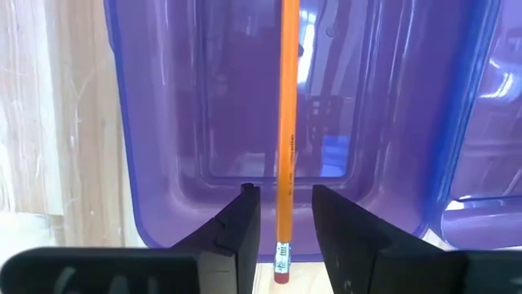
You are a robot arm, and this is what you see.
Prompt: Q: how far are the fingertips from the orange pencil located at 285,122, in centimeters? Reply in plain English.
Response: The distance from the fingertips to the orange pencil located at 285,122 is 3.0 cm.

